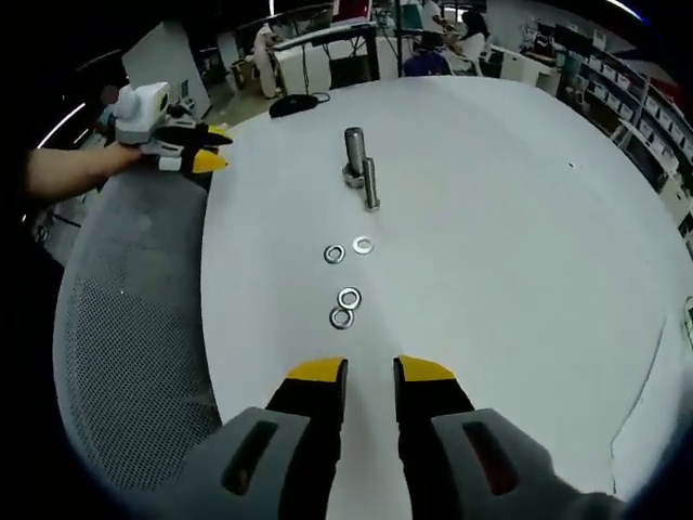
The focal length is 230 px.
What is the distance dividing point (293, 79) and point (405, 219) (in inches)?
92.93

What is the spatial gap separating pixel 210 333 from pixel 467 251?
25.5cm

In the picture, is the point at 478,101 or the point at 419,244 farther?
the point at 478,101

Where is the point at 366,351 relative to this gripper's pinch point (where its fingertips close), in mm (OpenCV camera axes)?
(-6, 14, 33)

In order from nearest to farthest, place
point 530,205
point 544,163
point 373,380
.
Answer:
point 373,380, point 530,205, point 544,163

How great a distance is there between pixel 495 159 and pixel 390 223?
20.7 cm

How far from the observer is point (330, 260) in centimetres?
20.6

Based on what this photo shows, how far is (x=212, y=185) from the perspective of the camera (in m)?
0.307

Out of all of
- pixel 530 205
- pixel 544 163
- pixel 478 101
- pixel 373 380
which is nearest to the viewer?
pixel 373 380

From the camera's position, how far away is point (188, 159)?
21.6 cm

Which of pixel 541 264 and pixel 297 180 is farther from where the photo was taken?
pixel 297 180

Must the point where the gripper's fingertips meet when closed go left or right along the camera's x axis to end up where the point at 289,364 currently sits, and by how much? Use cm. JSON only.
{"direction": "left", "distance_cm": 6.6}

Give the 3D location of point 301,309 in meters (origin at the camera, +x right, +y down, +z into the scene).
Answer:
(-0.048, 0.042, 0.183)

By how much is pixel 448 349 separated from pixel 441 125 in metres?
0.356

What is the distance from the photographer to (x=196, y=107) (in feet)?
7.285

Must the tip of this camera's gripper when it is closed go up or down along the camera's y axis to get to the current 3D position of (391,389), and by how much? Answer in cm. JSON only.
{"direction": "down", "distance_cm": 3.9}

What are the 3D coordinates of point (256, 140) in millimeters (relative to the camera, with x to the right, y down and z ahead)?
(-201, -231, 370)

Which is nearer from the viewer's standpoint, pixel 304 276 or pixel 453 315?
pixel 453 315

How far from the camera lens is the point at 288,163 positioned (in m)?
0.302

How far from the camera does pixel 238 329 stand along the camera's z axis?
17.7 centimetres

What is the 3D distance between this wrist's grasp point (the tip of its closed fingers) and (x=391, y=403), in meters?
0.051

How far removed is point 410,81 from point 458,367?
68.9 centimetres

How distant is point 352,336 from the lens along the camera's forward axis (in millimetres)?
168

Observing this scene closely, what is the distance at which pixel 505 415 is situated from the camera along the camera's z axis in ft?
0.386

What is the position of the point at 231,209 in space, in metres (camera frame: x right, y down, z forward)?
(-0.170, -0.065, 0.264)

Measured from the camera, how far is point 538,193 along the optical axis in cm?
22.9

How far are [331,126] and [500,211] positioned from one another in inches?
12.13
